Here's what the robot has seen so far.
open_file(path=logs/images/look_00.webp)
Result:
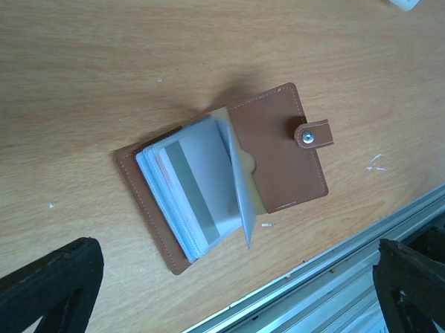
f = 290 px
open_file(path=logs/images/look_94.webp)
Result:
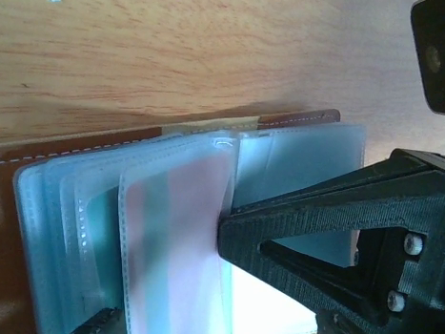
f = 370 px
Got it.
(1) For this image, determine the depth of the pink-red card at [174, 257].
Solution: 11.3 cm
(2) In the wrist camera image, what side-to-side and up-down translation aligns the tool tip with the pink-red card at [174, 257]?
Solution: Left: 1.4 cm, up: 0.6 cm
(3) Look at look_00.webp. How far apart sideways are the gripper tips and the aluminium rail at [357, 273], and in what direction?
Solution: Right: 14.9 cm
